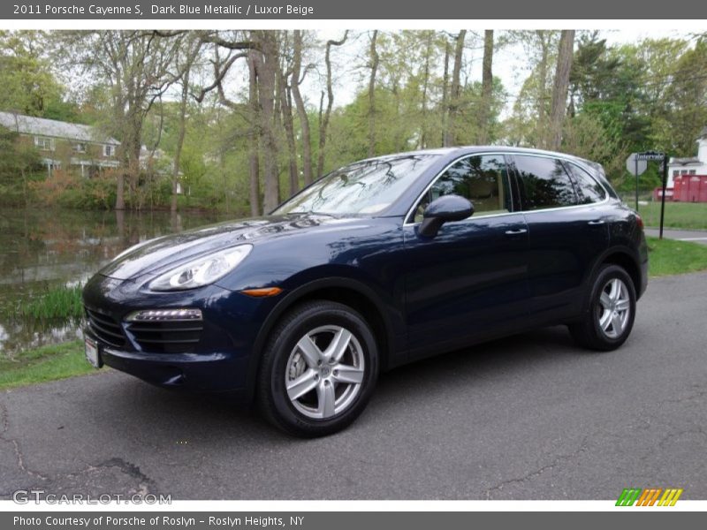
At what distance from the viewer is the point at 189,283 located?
118 inches

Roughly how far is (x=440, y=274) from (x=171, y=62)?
11.8 meters

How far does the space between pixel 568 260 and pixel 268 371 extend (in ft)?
9.13

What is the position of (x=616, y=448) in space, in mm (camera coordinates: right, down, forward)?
(1482, 1034, 3162)

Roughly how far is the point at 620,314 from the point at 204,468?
398 centimetres

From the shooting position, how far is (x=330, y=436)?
334cm

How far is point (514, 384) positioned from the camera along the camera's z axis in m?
4.23

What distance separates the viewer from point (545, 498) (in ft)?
8.79

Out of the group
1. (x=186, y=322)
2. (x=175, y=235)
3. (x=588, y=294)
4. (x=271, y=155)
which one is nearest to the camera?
(x=186, y=322)

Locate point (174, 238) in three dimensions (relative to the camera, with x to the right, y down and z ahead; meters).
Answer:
(-1.19, -0.17, 3.73)

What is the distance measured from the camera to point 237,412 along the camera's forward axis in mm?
3709

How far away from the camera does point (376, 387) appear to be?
419 cm

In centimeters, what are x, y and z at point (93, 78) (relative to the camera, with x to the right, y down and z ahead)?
(-572, -411, 1234)

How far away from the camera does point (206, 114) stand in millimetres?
20172

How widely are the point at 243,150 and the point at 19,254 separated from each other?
360 inches

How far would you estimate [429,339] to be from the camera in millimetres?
3764

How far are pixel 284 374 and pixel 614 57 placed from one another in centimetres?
6705

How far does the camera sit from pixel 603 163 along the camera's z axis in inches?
821

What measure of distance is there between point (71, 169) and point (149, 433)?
53233 mm

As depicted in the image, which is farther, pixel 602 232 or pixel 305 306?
pixel 602 232

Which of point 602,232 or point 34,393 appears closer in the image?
point 34,393

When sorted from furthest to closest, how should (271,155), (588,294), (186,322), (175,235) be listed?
(271,155)
(588,294)
(175,235)
(186,322)

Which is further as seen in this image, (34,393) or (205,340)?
(34,393)
